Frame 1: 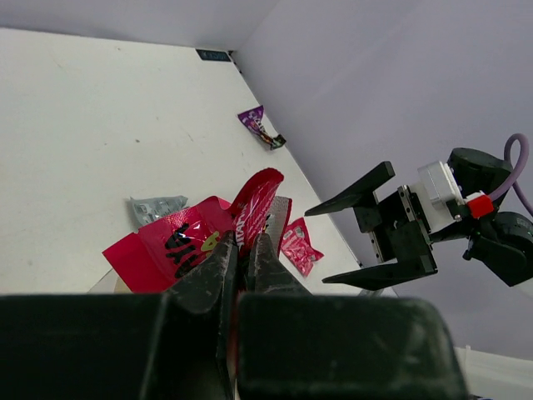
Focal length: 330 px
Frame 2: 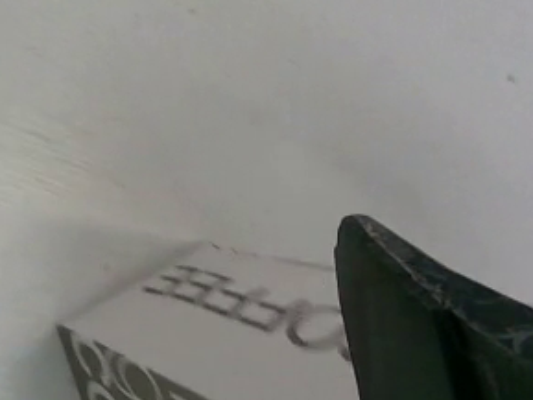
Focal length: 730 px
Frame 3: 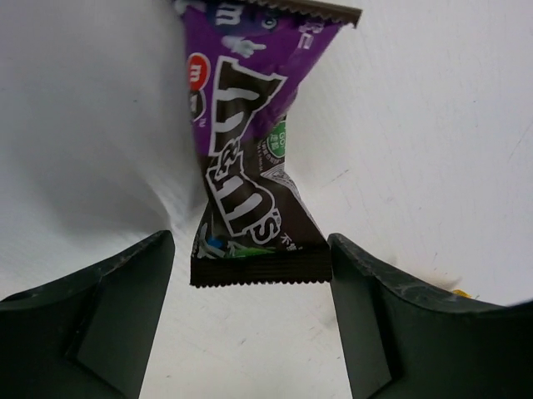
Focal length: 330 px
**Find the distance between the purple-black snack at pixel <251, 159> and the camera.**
Roughly 114 millimeters.

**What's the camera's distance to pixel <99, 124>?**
Roughly 119 millimeters.

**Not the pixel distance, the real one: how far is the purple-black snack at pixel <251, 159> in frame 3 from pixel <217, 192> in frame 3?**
Roughly 16 millimeters.

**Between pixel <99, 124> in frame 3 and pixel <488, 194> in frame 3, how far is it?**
Roughly 259 millimeters.

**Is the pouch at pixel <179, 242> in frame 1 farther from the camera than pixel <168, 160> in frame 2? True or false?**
False.

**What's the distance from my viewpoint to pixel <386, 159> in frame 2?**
Roughly 479 millimeters.

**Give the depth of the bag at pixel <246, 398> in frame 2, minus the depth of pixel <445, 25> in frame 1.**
-384 millimeters.

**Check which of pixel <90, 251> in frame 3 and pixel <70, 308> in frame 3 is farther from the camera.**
Pixel <90, 251> in frame 3.

